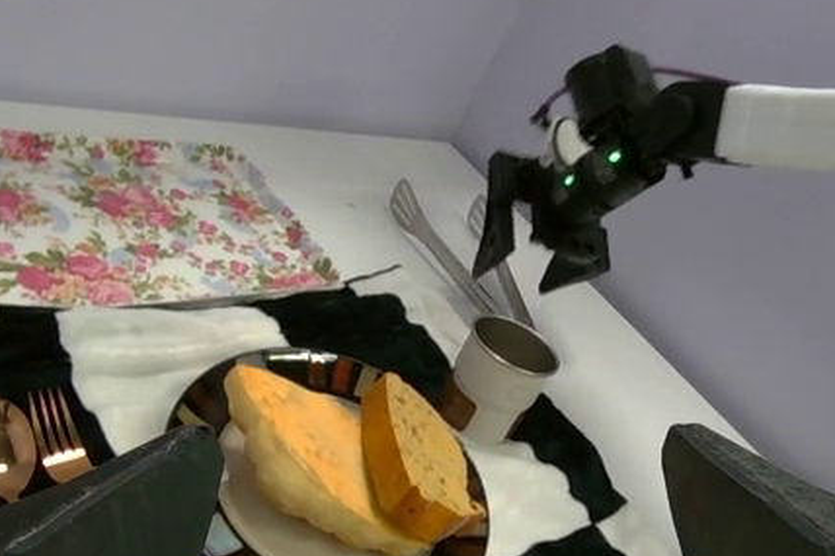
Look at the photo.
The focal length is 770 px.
- How deep is the bread at (416, 463) relative to the fingertips, in the gripper's pointing direction in inches? Number only.
= 6.5
- How deep is the cup at (504, 365) relative to the fingertips, in the gripper's pointing direction in inches? Number only.
= 10.8
- Give me the side offset to the bread at (416, 463), measured from the fingertips. (in inches) Number only. Count right as positive.
= -1.0
- What lateral correction lines the TCP up with the cup at (504, 365) in inches? Number only. Count right as positive.
= 1.3
